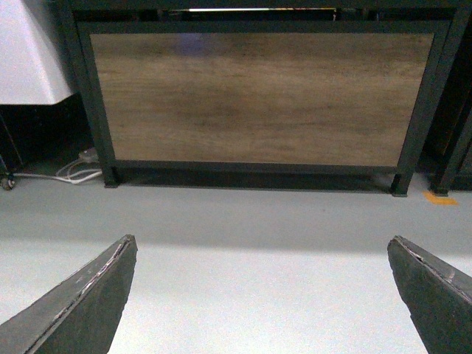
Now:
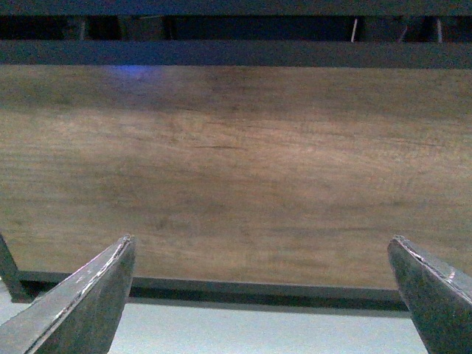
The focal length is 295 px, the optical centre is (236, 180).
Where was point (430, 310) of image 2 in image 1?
on the gripper
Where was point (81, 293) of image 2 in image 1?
on the gripper
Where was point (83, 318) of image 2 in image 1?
on the gripper
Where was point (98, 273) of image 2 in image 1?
on the gripper
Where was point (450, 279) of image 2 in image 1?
on the gripper
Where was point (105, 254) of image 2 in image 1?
on the gripper
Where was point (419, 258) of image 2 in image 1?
on the gripper
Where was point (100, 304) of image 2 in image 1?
on the gripper
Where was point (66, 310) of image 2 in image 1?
on the gripper
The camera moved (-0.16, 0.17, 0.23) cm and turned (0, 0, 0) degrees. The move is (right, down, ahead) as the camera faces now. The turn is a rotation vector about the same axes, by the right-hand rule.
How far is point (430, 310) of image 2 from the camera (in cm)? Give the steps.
In image 1: it moves with the camera, so can't triangulate
Estimated depth ≈ 8.2 cm
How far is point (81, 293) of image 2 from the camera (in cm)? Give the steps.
In image 1: it moves with the camera, so can't triangulate
Estimated depth ≈ 7.1 cm
